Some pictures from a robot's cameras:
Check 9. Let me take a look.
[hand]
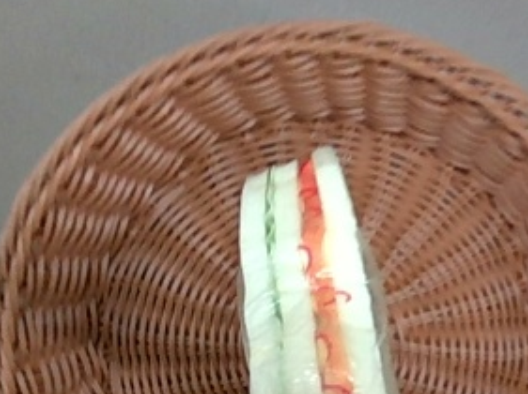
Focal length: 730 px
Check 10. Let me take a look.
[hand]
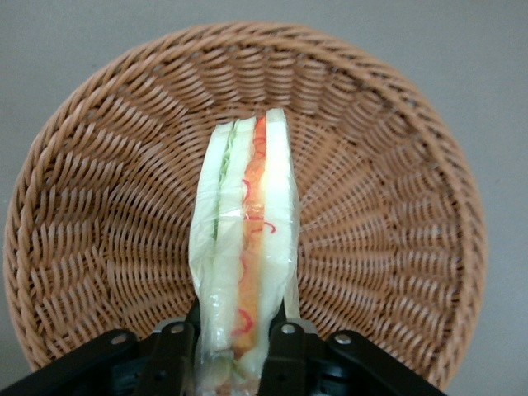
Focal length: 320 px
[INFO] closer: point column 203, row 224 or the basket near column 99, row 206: Point column 203, row 224.
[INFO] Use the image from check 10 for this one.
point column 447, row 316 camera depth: 203 millimetres.
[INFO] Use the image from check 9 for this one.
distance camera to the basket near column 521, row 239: 345 millimetres.
